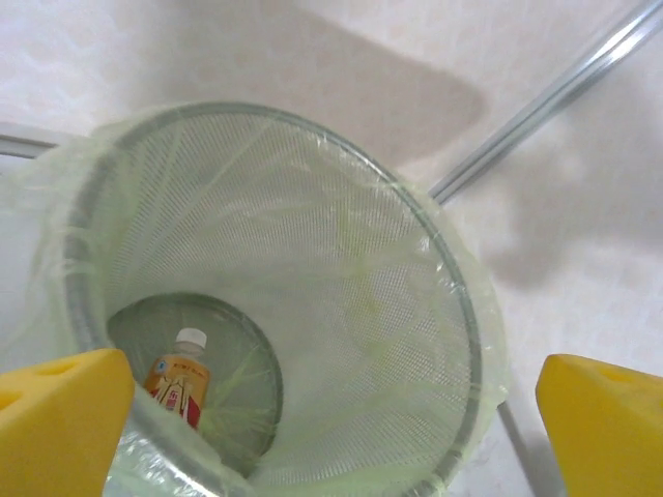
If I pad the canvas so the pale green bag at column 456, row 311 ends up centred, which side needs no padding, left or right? left
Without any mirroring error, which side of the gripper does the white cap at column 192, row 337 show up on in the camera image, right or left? left
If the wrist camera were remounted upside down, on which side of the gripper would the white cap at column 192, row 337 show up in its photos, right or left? right
